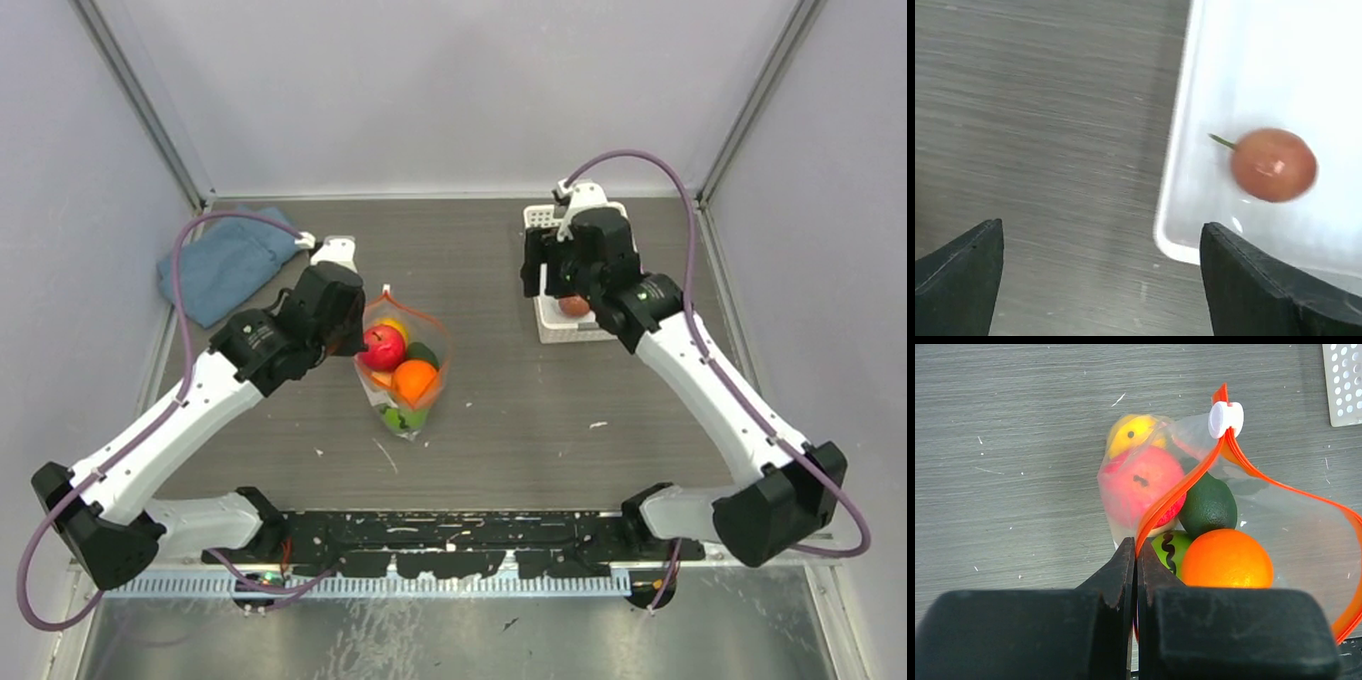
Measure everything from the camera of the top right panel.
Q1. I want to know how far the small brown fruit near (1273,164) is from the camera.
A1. 329 millimetres

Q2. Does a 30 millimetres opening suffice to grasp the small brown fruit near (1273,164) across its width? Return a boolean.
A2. False

